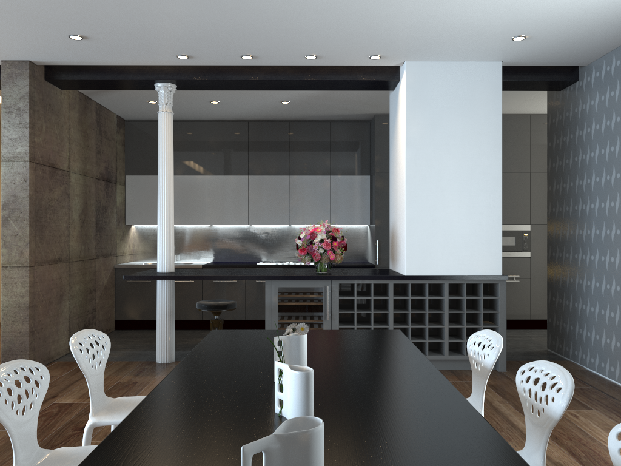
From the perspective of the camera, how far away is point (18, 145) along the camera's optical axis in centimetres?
514

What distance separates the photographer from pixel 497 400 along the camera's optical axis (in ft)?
14.2

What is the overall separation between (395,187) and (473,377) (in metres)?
3.19

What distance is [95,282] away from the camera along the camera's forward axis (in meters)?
6.74

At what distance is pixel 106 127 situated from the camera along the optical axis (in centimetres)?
711

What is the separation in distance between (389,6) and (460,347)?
3.28 m

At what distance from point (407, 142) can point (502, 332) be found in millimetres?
2065

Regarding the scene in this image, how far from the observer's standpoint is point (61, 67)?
5440 millimetres

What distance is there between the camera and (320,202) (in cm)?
784

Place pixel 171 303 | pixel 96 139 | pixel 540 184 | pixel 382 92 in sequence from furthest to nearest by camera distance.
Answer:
pixel 540 184 > pixel 96 139 > pixel 382 92 > pixel 171 303

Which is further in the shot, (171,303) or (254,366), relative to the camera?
(171,303)

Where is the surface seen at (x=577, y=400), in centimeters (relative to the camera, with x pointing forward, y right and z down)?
(433, 215, 135)

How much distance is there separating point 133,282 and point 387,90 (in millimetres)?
4269

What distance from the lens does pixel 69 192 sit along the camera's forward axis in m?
6.01

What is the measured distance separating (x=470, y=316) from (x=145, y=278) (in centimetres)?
327

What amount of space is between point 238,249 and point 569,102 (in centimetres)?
487

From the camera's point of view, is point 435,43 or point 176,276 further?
point 176,276

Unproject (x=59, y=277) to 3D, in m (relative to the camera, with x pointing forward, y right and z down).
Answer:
(5.77, -2.69, 0.48)

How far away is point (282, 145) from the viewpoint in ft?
25.7

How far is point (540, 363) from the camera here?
7.12 ft

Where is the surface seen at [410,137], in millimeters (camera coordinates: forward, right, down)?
(5176, 960, -919)

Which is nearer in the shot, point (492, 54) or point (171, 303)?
point (492, 54)

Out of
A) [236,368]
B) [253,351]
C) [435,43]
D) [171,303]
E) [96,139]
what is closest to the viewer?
[236,368]
